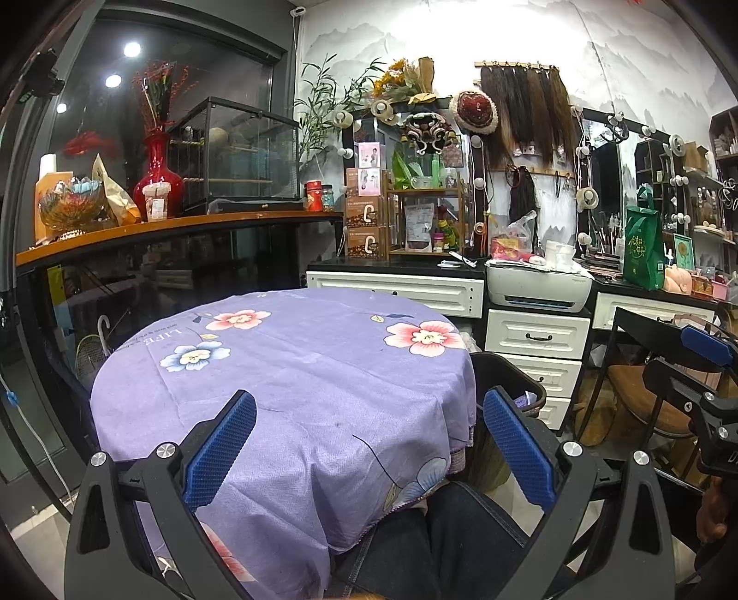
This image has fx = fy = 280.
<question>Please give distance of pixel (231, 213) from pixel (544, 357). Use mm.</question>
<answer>Approximately 1291 mm.</answer>
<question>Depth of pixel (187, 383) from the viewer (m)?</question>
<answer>I'd say 0.357 m.</answer>
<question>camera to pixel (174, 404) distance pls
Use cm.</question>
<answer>30.3 cm.</answer>
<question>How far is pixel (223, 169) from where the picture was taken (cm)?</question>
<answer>Around 109.8 cm.</answer>
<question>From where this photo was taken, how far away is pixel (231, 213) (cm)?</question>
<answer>It's about 87.0 cm away.</answer>
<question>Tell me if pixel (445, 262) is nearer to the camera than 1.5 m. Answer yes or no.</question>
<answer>Yes.</answer>
